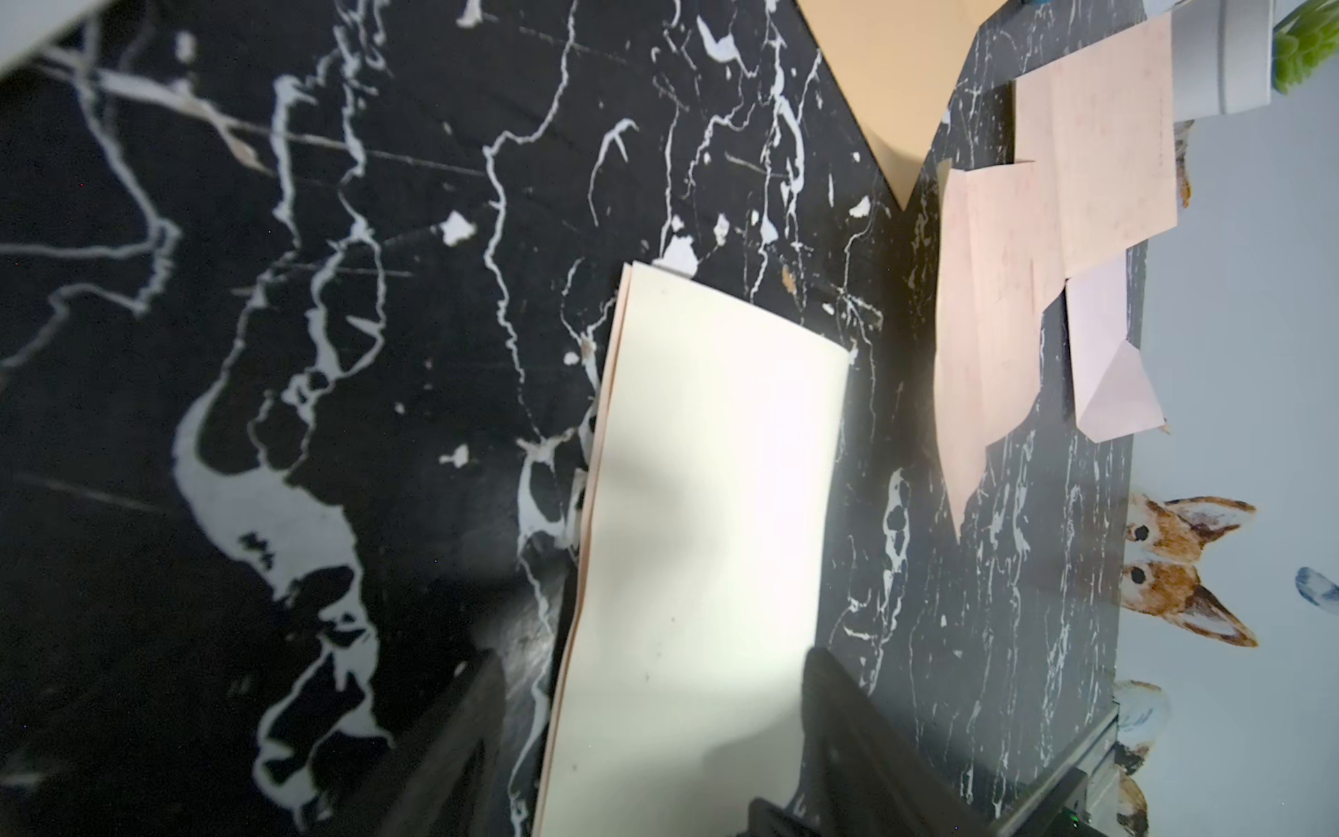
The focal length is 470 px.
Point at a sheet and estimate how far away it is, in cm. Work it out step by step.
Location: (1095, 102)
Opposite edges: (1077, 52), (1155, 234)
Size in the image = √((1155 - 1077)² + (234 - 52)²) = 198 px
Actual size ≈ 14.6 cm
Depth = focal length × actual size / size in the image = 470 × 14.6 / 198 = 34.7 cm
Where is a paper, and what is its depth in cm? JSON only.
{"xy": [676, 736], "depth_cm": 13.3}
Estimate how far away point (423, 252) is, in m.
0.089
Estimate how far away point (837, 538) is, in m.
0.179
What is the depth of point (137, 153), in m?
0.067
